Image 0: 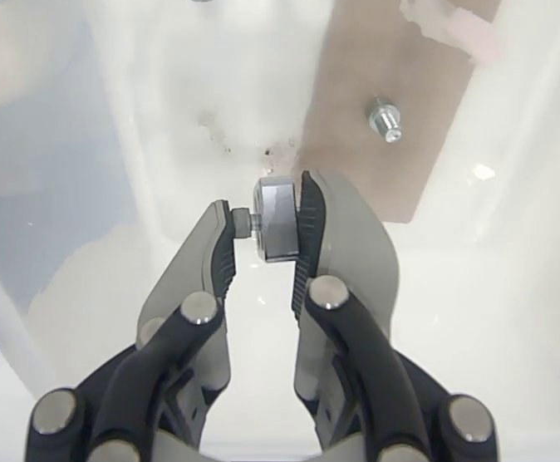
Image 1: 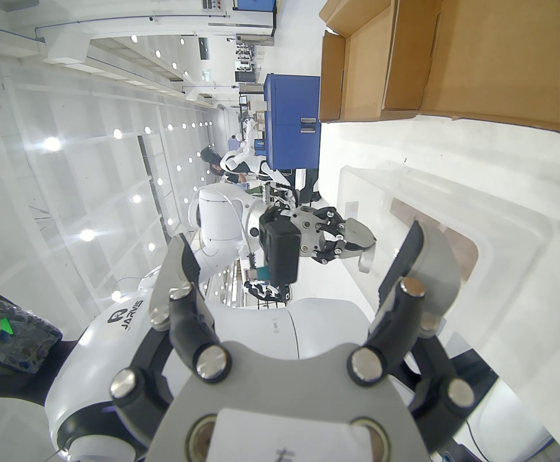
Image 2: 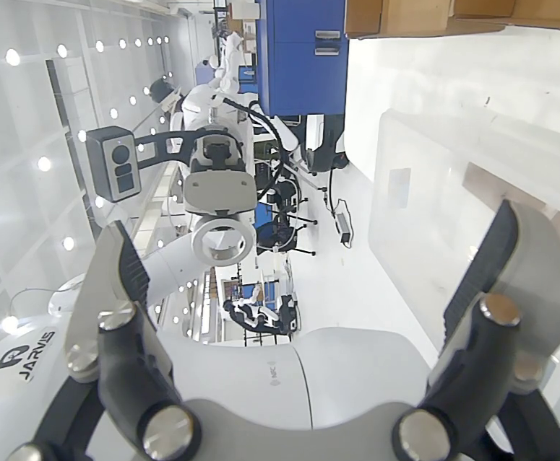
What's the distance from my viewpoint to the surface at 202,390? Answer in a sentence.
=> It's roughly 0.457 m from the lens.
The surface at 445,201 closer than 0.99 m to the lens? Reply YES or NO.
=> YES
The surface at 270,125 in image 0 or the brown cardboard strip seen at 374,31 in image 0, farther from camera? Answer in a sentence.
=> I'd go with the surface at 270,125 in image 0.
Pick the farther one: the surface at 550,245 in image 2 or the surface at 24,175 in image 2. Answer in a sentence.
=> The surface at 24,175 in image 2 is more distant.
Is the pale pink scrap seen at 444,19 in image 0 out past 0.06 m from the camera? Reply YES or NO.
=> YES
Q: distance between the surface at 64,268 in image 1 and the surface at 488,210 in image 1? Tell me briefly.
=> Roughly 4.849 m.
